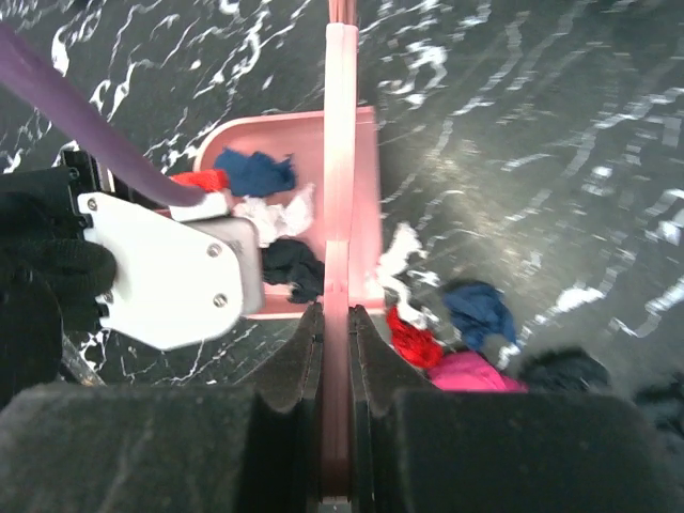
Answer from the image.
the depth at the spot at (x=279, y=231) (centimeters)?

Approximately 30.8 centimeters.

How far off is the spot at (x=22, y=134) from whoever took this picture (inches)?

Roughly 14.0 inches.

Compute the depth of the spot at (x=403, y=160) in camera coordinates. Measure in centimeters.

I'd say 29.4 centimeters.

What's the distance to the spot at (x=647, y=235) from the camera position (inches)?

About 10.6 inches.

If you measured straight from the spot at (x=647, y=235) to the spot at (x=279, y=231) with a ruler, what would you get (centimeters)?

Around 24.8 centimeters, point to point.

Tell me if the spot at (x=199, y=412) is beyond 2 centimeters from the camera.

Yep

